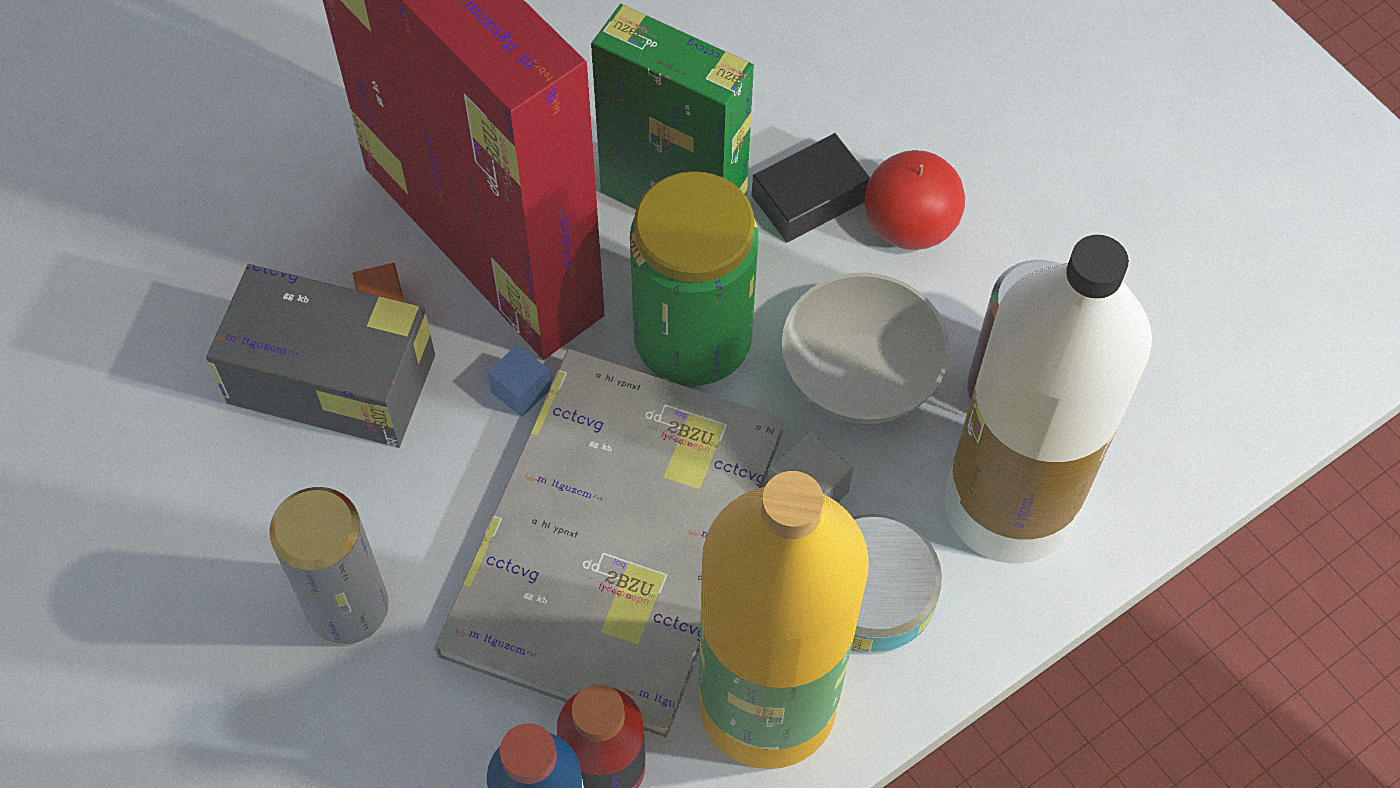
The book at pixel (607, 538) lies at roughly 1.25 m from the camera.
The surface at (580, 387) lies at roughly 1.30 m from the camera.
The bottle at pixel (605, 737) lies at roughly 1.11 m from the camera.
